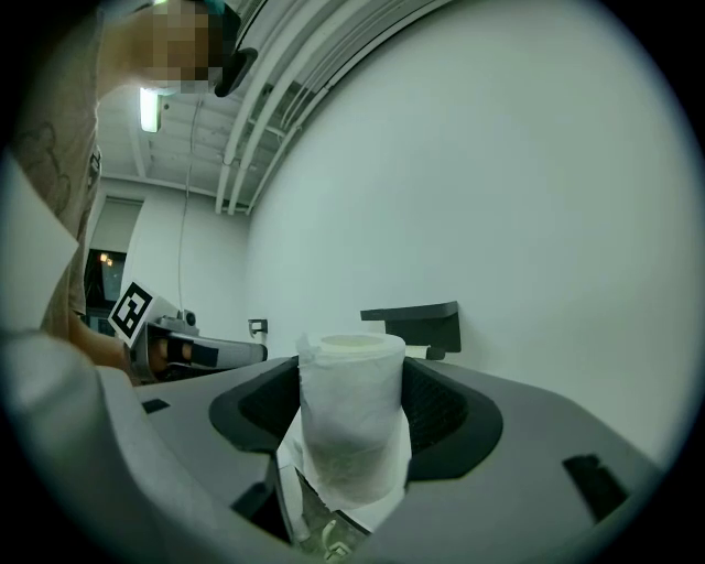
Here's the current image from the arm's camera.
Query: I want to know how far the spot at (433, 179) is from the camera. Report lengths in mm. Return JSON.
Result: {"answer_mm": 331}
Query: Camera-to-white toilet paper roll at (349, 425) range in mm? Return JSON.
Result: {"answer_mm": 68}
Query: Find the depth of the spot at (320, 293). Report lengths in mm. Return JSON.
Result: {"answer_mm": 607}
Query: From where this photo was taken, how far away is the spot at (474, 210) in mm? Return JSON.
Result: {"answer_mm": 269}
Query: Is the spot at (399, 143) set back farther from the camera than the spot at (245, 213)? Return JSON.
Result: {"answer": false}
